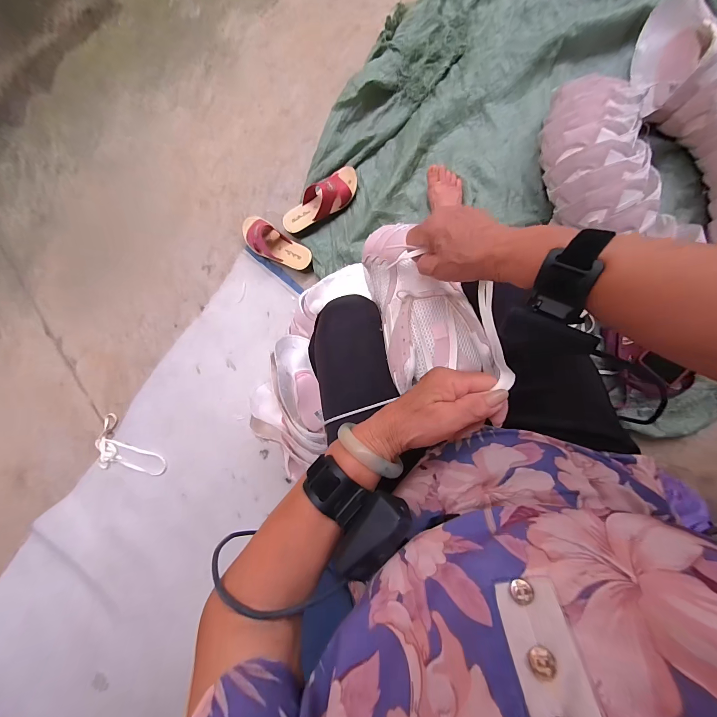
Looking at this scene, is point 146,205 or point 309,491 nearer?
point 309,491

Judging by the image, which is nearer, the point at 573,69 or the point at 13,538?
the point at 573,69

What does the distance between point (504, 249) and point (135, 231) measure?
1.083 m

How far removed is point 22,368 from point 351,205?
3.612 ft

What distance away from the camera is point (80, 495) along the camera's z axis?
0.885m

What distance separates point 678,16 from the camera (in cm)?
62.0

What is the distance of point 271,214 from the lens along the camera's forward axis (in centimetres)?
86.8

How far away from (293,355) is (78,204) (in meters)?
0.952

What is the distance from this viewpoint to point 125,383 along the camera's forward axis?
35.40 inches

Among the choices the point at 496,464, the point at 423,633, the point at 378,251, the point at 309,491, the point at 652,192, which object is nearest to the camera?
the point at 423,633

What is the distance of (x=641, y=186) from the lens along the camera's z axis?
569 mm

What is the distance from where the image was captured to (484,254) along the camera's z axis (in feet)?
0.853

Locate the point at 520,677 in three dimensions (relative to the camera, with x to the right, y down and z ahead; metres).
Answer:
(0.082, 0.161, 0.156)

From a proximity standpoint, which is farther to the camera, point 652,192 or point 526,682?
point 652,192

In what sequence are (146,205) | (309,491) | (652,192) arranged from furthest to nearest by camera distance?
(146,205) → (652,192) → (309,491)

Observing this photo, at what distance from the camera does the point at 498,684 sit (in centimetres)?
15.7

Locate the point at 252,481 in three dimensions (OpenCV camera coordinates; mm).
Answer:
(-283, 329, 823)

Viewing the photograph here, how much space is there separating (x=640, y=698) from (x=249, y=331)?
0.829 meters

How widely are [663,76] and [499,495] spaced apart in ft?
3.274

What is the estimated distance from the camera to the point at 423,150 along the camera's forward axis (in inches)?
30.52

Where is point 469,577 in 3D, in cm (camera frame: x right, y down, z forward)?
(7.0, 13.9, 19.6)

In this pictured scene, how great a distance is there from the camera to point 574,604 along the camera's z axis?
0.168 m

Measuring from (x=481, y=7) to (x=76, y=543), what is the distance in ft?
5.948
